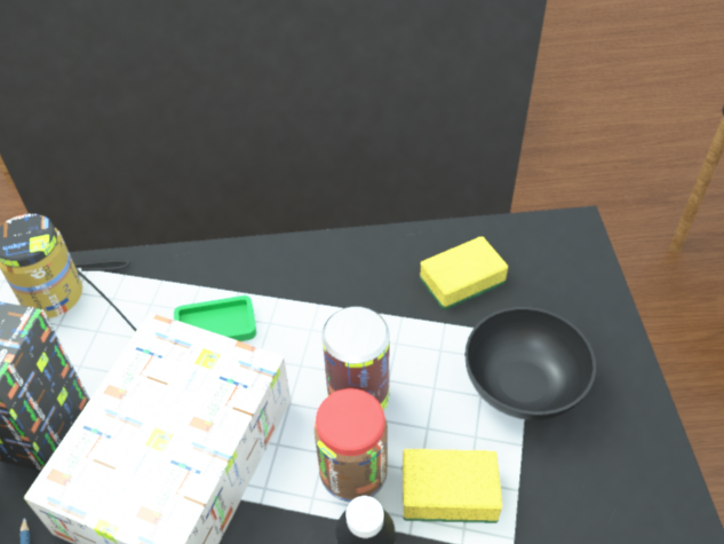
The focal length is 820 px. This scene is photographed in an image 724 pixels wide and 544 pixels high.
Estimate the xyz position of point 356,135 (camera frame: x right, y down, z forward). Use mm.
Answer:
(-10, -230, 1384)

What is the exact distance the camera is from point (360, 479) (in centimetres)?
76.3

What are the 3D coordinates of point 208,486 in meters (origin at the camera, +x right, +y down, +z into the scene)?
(-0.137, 0.192, 0.727)

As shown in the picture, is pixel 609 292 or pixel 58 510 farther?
pixel 609 292

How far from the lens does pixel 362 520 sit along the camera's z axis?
67.3cm

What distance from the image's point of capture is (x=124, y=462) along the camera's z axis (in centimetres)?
74.2

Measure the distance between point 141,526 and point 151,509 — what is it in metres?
0.017

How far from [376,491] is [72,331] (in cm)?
40.8

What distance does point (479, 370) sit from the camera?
884 millimetres

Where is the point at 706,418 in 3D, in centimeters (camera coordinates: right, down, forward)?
(74.7, 31.9, 183.7)

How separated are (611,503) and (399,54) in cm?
74.6

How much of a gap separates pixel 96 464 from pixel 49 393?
10.2cm

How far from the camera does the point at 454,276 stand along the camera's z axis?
0.947 m

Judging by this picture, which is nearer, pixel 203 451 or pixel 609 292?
pixel 203 451

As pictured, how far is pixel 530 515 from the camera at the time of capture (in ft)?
2.621

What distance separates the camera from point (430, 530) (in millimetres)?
787

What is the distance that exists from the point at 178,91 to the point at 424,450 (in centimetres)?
74.6

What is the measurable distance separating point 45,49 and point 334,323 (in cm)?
70.8

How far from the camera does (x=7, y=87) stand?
123.3cm

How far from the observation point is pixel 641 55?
2663 mm
